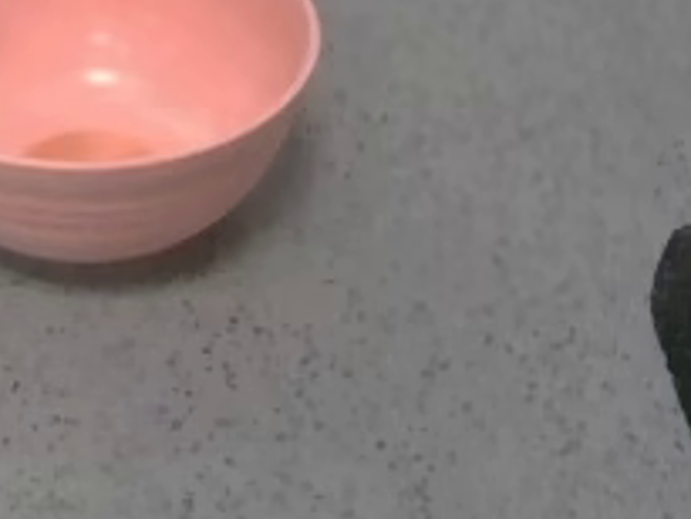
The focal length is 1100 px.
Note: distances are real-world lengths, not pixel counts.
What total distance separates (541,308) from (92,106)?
179 millimetres

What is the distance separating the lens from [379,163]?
1.388ft

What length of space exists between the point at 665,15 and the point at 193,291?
280 millimetres

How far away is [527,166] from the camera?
433 millimetres

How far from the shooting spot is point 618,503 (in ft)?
1.072

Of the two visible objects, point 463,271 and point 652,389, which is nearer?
point 652,389

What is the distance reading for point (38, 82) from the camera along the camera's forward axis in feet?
1.314

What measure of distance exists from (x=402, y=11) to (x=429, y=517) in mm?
264

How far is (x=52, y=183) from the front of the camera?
0.965 ft

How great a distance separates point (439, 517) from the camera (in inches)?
12.35

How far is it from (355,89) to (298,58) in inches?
4.16

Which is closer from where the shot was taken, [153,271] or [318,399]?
[318,399]

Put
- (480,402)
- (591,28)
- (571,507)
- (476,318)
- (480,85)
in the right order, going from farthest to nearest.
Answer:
(591,28) > (480,85) > (476,318) > (480,402) > (571,507)

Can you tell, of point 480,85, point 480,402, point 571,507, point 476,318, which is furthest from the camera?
point 480,85

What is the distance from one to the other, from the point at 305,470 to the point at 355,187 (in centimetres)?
12.9

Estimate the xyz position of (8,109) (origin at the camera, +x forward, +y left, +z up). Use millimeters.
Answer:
(393, 125, 56)

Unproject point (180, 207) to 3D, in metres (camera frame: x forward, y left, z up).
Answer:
(0.321, 0.049, 0.015)

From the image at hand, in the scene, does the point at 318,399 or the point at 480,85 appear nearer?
the point at 318,399

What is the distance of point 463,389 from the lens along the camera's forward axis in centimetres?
34.8

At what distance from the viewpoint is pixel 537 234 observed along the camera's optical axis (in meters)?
0.406

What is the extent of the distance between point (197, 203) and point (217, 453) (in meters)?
0.074

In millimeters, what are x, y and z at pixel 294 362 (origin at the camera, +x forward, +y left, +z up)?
(346, 17, -32)

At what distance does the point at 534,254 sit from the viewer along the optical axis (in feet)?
1.308
